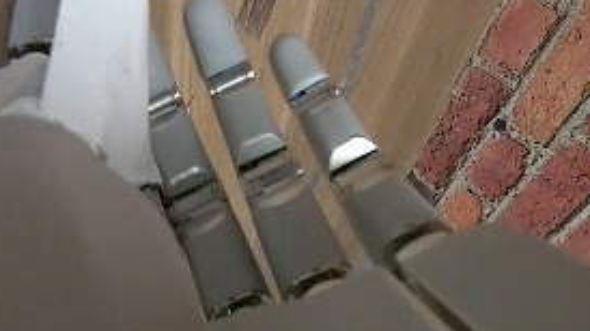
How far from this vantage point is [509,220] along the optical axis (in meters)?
0.752

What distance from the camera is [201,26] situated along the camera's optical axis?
14.9cm

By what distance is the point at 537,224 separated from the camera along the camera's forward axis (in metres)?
0.727

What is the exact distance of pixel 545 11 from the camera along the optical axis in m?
0.626

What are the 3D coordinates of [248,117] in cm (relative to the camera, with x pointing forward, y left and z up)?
(13.6, 1.4, 1.2)

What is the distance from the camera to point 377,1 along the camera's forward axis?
1.481 feet

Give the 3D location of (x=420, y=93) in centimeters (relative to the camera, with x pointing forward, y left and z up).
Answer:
(65.9, -14.7, 8.1)

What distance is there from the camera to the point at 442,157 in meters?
0.789

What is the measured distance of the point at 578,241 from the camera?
698 millimetres

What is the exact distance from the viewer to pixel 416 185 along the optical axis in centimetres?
84.2

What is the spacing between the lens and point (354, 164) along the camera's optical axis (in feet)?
0.385
